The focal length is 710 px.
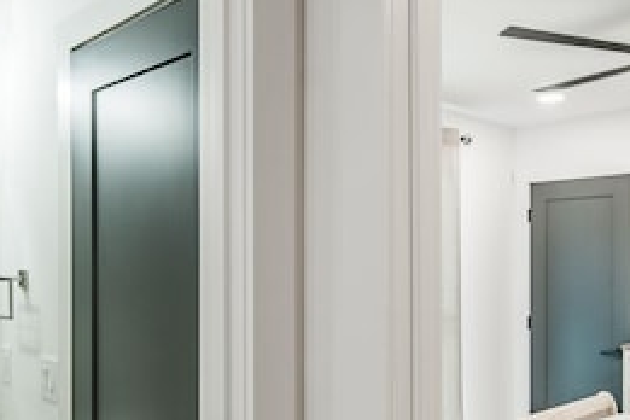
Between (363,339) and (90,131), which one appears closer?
(363,339)

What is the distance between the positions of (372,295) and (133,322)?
0.78 m

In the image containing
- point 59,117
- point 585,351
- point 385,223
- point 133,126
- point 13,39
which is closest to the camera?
point 385,223

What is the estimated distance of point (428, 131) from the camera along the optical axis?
3.93ft

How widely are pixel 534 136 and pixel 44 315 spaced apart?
12.8 ft

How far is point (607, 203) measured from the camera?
470cm

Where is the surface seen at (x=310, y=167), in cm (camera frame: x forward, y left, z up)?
(127, 1, 7)

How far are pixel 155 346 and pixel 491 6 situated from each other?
2036 millimetres

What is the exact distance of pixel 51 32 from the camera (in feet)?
7.37

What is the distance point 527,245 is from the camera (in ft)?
16.7

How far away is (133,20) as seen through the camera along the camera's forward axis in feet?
5.79

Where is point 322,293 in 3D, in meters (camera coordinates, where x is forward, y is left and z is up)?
(1.23, -0.01, -0.15)

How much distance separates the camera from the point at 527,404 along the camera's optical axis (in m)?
5.04

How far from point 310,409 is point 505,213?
4156 mm

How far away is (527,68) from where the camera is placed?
147 inches

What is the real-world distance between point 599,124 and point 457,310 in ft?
5.17

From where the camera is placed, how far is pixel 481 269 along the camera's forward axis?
4889 mm

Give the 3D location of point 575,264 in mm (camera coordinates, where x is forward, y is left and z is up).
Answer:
(4815, -1795, -388)

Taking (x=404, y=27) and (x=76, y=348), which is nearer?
(x=404, y=27)

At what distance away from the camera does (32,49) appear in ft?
7.76

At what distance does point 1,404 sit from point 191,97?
158 cm

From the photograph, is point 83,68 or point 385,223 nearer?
point 385,223

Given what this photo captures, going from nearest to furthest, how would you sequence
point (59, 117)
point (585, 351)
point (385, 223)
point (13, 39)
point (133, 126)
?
point (385, 223) < point (133, 126) < point (59, 117) < point (13, 39) < point (585, 351)
